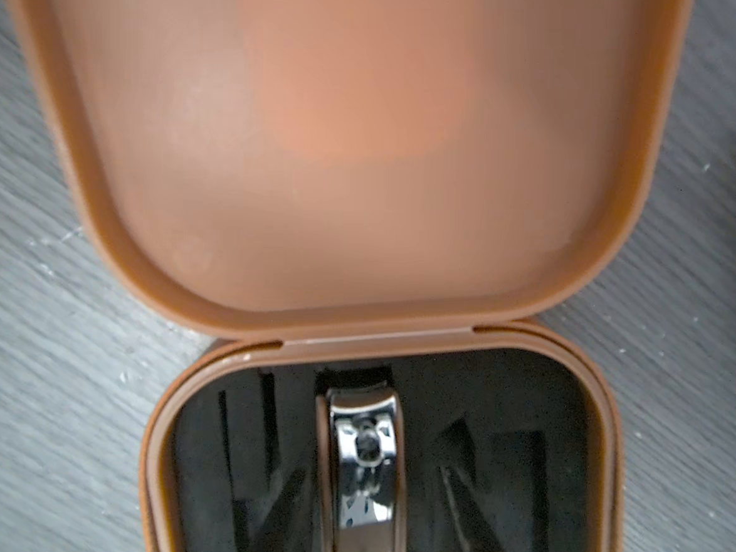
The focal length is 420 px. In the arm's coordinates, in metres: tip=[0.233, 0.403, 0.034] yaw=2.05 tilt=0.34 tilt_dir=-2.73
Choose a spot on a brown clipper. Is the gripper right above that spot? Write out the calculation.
Brown clipper: pixel (364, 487)
Spot straight below the gripper: (392, 487)
Error right in the image: about -0.006 m
Error up in the image: about 0.010 m
Image right, in the arm's axes = (cos(yaw), sin(yaw)) = (cos(2.05), sin(2.05)) = (-0.461, 0.887)
Image up, in the arm's axes = (-sin(yaw), cos(yaw)) = (-0.887, -0.461)
Move = error right * image right + error up * image up = -0.006 * (-0.461, 0.887) + 0.010 * (-0.887, -0.461) = (-0.006, -0.010) m
Target = tip + move = (0.233, 0.403) + (-0.006, -0.010) = (0.227, 0.393) m
Length of the move = sqrt((-0.006)^2 + (-0.010)^2) = 0.012 m
Lined up (within 0.02 m)? 0.012 < 0.02, so yes
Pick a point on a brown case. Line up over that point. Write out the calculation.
Brown case: pixel (355, 95)
Spot straight below the gripper: (392, 487)
Error right in the image: about -0.008 m
Error up in the image: about 0.078 m
Image right, in the arm's axes = (cos(yaw), sin(yaw)) = (cos(2.05), sin(2.05)) = (-0.461, 0.887)
Image up, in the arm's axes = (-sin(yaw), cos(yaw)) = (-0.887, -0.461)
Move = error right * image right + error up * image up = -0.008 * (-0.461, 0.887) + 0.078 * (-0.887, -0.461) = (-0.065, -0.043) m
Target = tip + move = (0.233, 0.403) + (-0.065, -0.043) = (0.168, 0.360) m
Length of the move = sqrt((-0.065)^2 + (-0.043)^2) = 0.078 m
Lined up before moving (within 0.02 m)? 0.078 >= 0.02, so no
